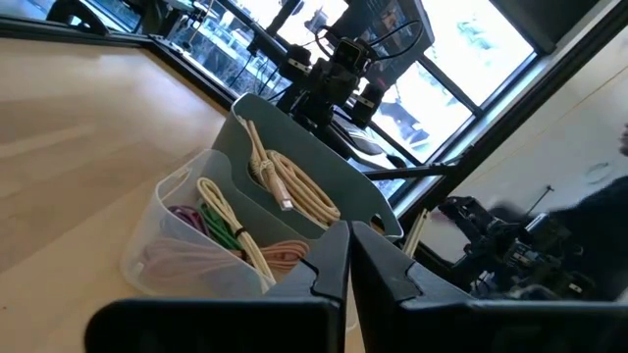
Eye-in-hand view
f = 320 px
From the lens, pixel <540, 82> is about 68 cm away.
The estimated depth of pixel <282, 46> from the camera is 130 cm.
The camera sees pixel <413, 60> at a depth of 157 cm.
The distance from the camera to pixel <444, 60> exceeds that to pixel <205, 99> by 264 cm.
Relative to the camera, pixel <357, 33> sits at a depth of 123 cm.
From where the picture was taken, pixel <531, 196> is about 313 cm away.
